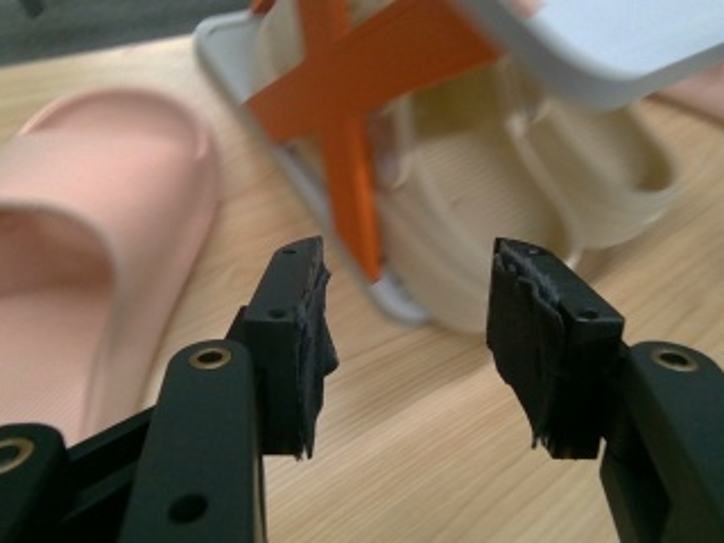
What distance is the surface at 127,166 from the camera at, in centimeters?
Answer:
That's 20.4 centimeters.
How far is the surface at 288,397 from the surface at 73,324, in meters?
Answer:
~0.171 meters
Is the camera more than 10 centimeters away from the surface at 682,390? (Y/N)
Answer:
N
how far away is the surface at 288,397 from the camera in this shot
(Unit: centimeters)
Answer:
Roughly 8.0 centimeters.
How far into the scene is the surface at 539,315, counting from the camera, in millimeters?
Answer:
About 85 millimeters from the camera.
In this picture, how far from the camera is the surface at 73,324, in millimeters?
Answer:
Roughly 209 millimeters from the viewpoint.
